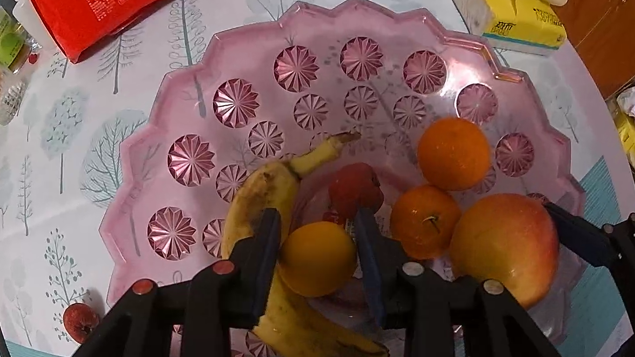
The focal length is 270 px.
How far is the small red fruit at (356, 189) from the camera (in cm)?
15.6
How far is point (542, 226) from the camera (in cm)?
8.4
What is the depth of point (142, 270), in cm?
10.8
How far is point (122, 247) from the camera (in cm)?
10.5
